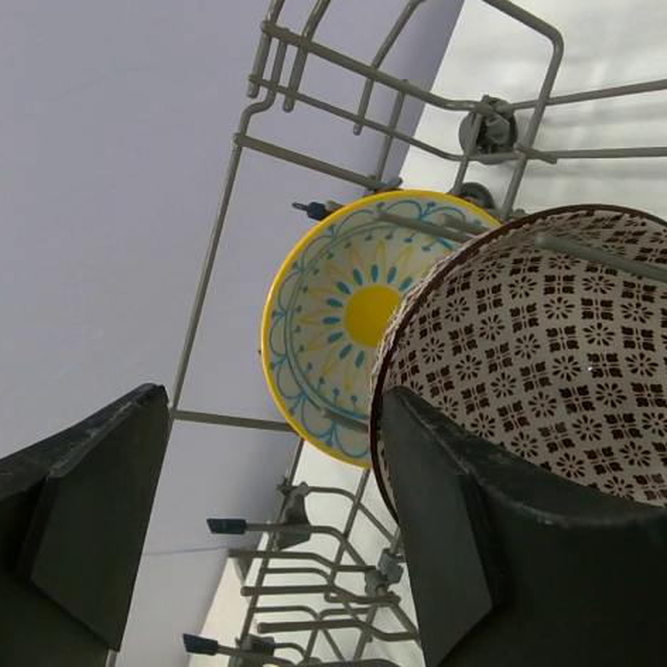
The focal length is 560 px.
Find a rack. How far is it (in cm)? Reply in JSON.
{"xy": [493, 136], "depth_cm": 30.1}
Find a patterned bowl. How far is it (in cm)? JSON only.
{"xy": [344, 279], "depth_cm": 26.9}
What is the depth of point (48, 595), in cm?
8.4
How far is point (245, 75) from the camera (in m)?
0.383
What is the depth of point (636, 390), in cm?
18.8
